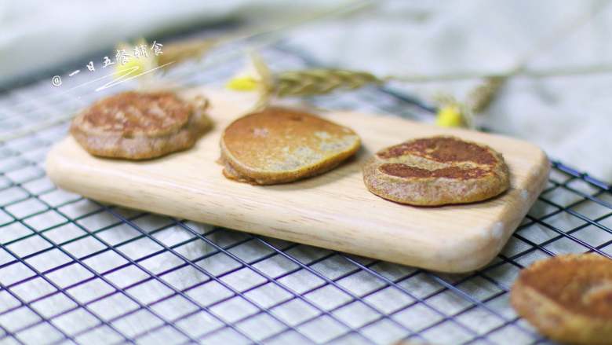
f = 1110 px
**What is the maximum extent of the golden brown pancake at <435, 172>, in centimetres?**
5.7

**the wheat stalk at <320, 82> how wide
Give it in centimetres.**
1.2

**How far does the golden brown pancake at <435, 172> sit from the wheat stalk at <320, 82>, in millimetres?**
107

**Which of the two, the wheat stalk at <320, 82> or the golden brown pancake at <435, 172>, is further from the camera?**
wheat stalk

